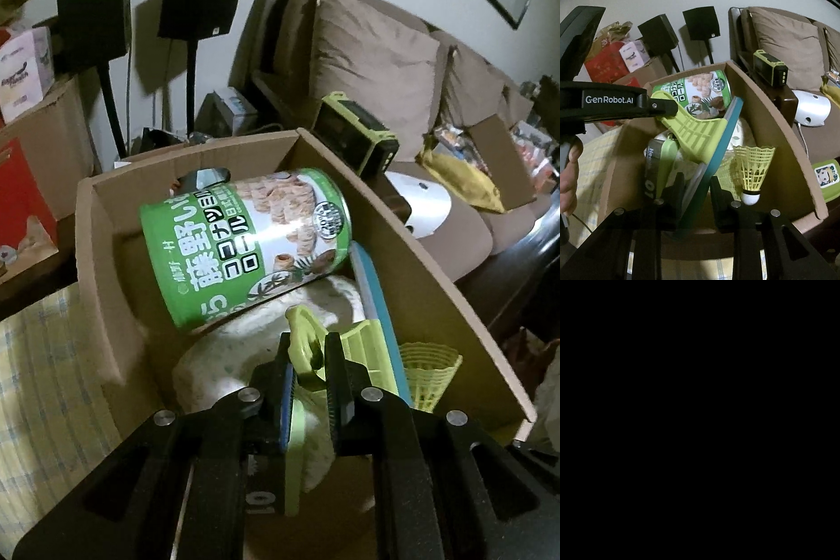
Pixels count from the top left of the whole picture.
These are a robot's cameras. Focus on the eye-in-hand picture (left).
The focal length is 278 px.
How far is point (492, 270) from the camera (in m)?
1.32
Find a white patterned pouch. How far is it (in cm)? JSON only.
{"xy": [231, 364], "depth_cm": 16.5}
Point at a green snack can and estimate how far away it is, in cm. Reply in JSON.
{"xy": [244, 247], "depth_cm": 16.8}
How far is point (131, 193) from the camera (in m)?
0.20
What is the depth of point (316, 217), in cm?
19.3
